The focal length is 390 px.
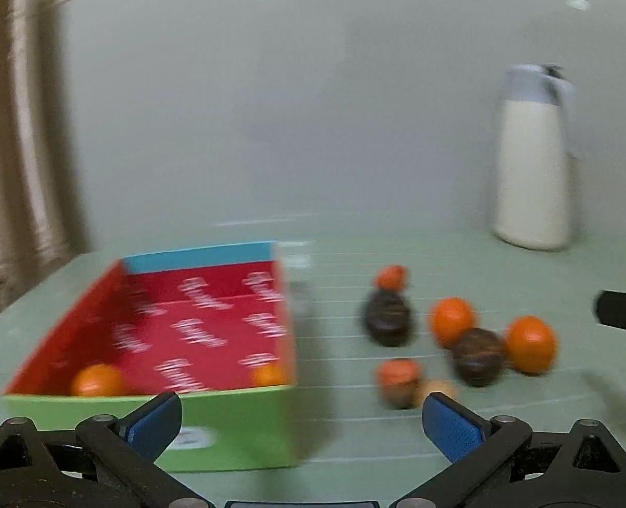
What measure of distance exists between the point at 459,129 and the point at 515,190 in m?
0.147

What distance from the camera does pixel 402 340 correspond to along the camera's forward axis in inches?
11.76

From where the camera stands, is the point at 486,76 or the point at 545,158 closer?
the point at 545,158

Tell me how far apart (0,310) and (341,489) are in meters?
0.703

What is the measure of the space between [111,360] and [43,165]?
509 millimetres

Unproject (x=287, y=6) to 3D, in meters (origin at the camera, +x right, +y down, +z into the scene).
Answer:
(-0.037, -0.405, 0.537)

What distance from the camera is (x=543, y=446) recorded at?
75mm

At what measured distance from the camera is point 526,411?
0.210m

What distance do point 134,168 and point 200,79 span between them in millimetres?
199

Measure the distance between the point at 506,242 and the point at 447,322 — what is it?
1.070ft

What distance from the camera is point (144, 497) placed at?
56 millimetres

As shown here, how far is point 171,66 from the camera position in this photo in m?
0.577

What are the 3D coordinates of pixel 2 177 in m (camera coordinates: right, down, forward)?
(-0.554, -0.160, 0.525)

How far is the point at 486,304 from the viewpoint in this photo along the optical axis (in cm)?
35.8

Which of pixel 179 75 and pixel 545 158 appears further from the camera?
pixel 179 75

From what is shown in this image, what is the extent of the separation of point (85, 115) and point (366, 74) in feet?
1.661

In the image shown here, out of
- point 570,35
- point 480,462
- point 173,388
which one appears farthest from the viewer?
point 570,35

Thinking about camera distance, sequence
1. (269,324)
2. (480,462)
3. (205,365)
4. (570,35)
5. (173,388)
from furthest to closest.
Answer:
(570,35)
(269,324)
(205,365)
(173,388)
(480,462)

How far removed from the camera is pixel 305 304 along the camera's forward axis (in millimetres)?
383

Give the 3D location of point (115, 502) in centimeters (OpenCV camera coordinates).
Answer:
(-3.5, 4.3, 5.1)

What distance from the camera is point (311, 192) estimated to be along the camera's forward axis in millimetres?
629

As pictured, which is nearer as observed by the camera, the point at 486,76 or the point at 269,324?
the point at 269,324

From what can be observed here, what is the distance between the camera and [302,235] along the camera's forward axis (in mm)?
609
